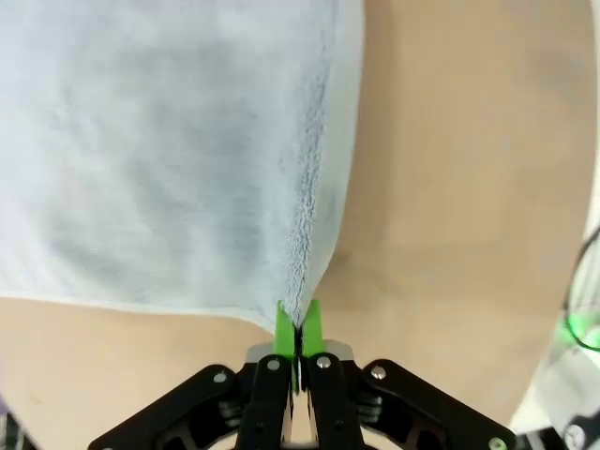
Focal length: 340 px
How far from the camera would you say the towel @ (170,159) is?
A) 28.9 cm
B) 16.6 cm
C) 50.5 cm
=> B
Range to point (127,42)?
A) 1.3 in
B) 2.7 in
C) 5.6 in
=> C
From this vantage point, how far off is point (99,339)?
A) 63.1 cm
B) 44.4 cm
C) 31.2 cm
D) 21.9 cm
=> D
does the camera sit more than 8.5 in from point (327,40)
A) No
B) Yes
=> A
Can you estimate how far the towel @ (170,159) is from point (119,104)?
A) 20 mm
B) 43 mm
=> B
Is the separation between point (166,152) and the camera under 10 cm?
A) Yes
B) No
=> B
